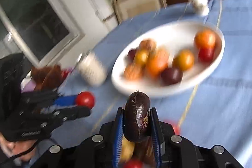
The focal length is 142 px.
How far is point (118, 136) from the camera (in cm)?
8.2
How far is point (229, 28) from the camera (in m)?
0.301
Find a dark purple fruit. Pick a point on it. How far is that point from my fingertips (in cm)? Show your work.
Where the fingertips would meet: at (138, 115), depth ≈ 12.9 cm
Dark purple fruit: at (137, 116), depth ≈ 10.3 cm
Ahead = object depth − fingertip depth = 10.3 − 12.9 = -2.6 cm
Right of the fingertips ≈ -0.1 cm
Down from the fingertips ≈ -0.6 cm
Straight-line distance = √(ahead² + right² + down²) = √((-2.6)² + (-0.1)² + (-0.6)²) = 2.7 cm
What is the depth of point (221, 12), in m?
0.378
